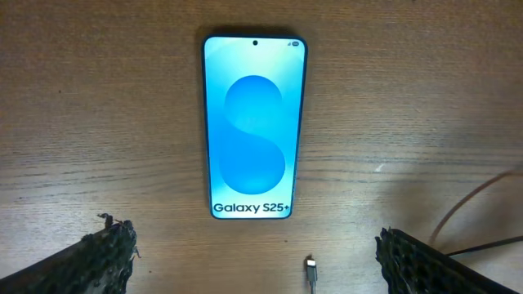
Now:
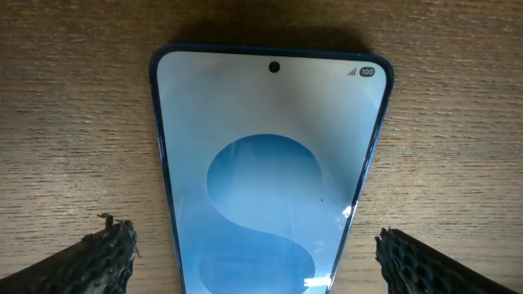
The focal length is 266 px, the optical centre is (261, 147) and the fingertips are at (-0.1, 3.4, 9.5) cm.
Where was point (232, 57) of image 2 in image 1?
[237, 39]
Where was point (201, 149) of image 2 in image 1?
[222, 85]
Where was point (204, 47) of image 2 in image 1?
[224, 34]
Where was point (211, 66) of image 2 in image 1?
[228, 43]
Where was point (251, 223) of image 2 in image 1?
[248, 129]
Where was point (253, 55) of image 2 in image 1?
[246, 37]
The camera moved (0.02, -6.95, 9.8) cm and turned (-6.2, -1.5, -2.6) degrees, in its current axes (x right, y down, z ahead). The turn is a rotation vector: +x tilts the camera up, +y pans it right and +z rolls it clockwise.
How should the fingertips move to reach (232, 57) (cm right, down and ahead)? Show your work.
Match in image 1: (237, 39)
Lens distortion: small
With the camera's turn undone = (237, 39) rotated by (6.2, 1.5, 2.6) degrees = (249, 3)
Parallax in y = 3 - 57 = -54 px
Pixels from centre = 3 - 147 = -144 px
Depth = (focal length * move down - pixels from centre * move ahead) / parallax = (266 * (-6.95) - (-144) * 9.8) / (-54) = (-1848.7 - (-1411.2)) / (-54) = -437.5 / (-54) = 8.1 cm
Right of the camera = (x - centre x) * depth / focal length = (232 - 261) * 8.1 / 266 = -0.9 cm
Down from the camera = (y - centre y) * depth / focal length = (57 - 147) * 8.1 / 266 = -2.7 cm
Offset = (right, down, depth) - fingertips = (-0.9, -2.7, 8.1) - (-0.1, 3.4, 9.5) = (-0.8, -6.1, -1.4) cm
Between the fingers? no
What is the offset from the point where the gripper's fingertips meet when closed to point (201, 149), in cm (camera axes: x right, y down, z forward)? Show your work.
Match in image 1: (222, 85)
Lens distortion: small
With the camera's turn undone = (222, 85) rotated by (6.2, 1.5, 2.6) degrees = (232, 52)
Parallax in y = 52 - 149 = -97 px
Pixels from centre = 52 - 147 = -95 px
Depth = (focal length * move down - pixels from centre * move ahead) / parallax = (266 * (-6.95) - (-95) * 9.8) / (-97) = (-1848.7 - (-931)) / (-97) = -917.7 / (-97) = 9.5 cm
Right of the camera = (x - centre x) * depth / focal length = (201 - 261) * 9.5 / 266 = -2.1 cm
Down from the camera = (y - centre y) * depth / focal length = (149 - 147) * 9.5 / 266 = 0.1 cm
Offset = (right, down, depth) - fingertips = (-2.1, 0.1, 9.5) - (-0.1, 3.4, 9.5) = (-2.0, -3.3, 0.0) cm
Between the fingers? no
